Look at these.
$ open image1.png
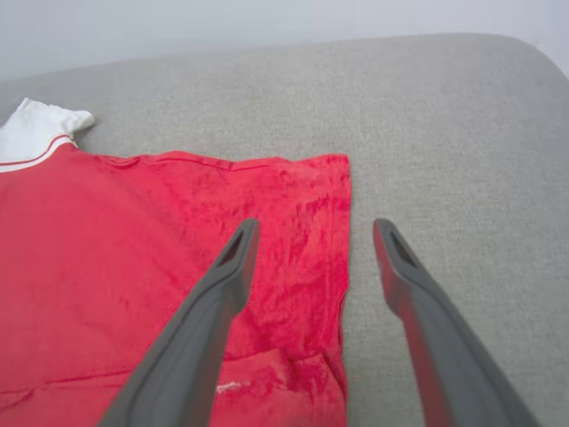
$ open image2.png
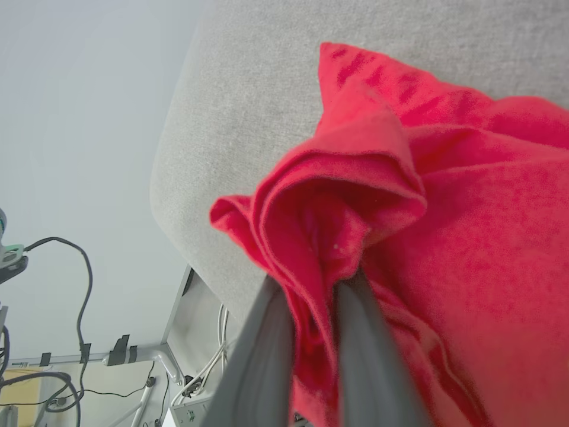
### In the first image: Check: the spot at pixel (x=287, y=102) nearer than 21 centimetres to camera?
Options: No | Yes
No

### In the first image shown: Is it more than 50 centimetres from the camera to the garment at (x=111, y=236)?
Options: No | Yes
No

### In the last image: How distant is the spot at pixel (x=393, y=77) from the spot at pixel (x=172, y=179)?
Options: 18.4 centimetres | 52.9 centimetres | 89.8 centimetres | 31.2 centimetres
31.2 centimetres

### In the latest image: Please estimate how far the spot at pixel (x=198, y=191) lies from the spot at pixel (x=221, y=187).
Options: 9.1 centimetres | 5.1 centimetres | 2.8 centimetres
5.1 centimetres

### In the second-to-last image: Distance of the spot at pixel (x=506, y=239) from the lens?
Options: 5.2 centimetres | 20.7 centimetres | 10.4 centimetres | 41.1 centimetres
20.7 centimetres

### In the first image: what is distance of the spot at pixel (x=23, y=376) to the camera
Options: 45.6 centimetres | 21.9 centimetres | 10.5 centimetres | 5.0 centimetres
21.9 centimetres

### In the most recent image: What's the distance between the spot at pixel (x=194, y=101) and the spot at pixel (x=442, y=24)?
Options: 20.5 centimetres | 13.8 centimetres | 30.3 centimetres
30.3 centimetres

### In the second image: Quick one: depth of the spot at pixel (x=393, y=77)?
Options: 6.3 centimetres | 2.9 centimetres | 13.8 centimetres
13.8 centimetres

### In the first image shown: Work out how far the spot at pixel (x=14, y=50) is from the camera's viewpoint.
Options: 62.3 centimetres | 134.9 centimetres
62.3 centimetres

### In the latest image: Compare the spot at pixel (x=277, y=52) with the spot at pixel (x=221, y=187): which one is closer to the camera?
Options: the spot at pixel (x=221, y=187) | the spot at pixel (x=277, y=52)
the spot at pixel (x=277, y=52)

